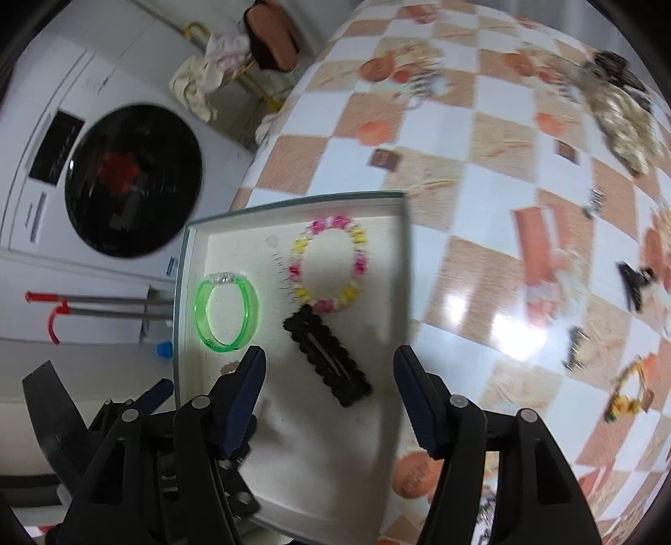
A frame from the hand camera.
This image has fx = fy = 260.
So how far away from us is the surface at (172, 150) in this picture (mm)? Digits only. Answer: 630
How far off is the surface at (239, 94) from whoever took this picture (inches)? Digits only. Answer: 36.8
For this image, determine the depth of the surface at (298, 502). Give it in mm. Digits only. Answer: 183
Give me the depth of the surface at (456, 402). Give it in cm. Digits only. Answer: 7.2
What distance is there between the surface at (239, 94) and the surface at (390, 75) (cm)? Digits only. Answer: 112.8
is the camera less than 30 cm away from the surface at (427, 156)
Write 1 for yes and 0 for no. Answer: 1
